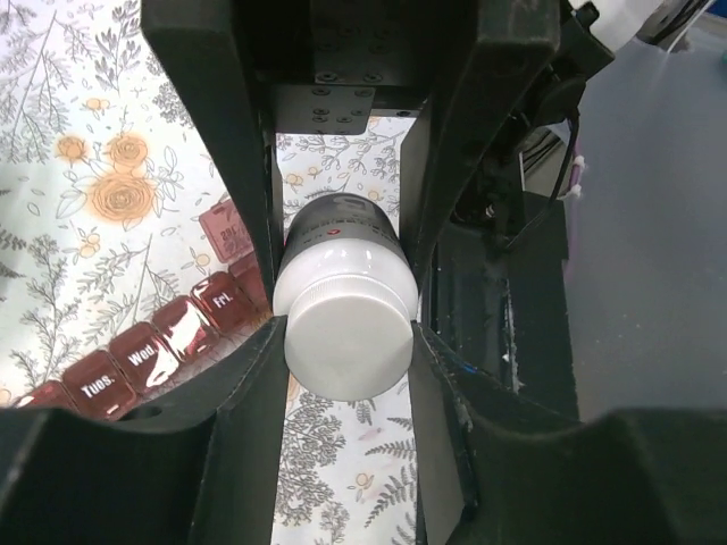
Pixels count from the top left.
camera to the spot at column 579, row 220 distance pls
A) 26.0 cm
B) 42.2 cm
-> B
Find the difference in distance from the camera, the spot at column 532, row 369 versus the spot at column 245, row 82.
A) 15.2 cm
B) 9.9 cm
C) 23.3 cm
-> C
Distance of the spot at column 308, row 513 from the lens?
A) 14.1 cm
B) 27.6 cm
-> B
Of the spot at column 266, row 140 and the spot at column 235, row 416, which has the smaller depth?
A) the spot at column 235, row 416
B) the spot at column 266, row 140
-> A
